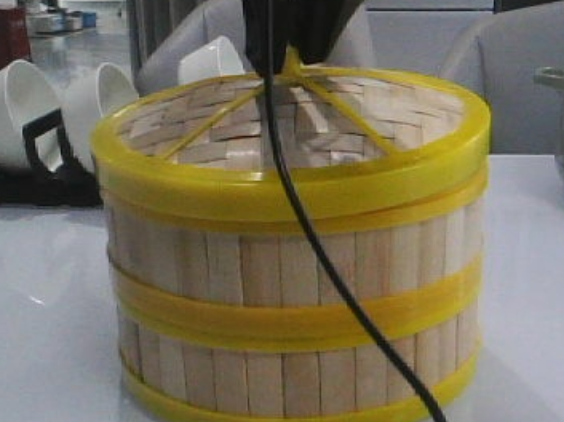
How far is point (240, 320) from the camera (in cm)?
37.4
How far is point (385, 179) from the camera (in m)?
0.354
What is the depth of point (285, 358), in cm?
38.3
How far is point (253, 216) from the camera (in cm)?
34.9
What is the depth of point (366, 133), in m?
0.382
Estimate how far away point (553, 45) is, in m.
1.100
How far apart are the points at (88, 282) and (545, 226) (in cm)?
40.3
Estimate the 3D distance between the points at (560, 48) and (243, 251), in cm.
88.3
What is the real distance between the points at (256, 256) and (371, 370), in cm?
8.3
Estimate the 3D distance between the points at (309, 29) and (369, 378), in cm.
18.2
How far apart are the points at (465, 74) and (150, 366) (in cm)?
78.7
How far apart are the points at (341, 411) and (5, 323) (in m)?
0.280
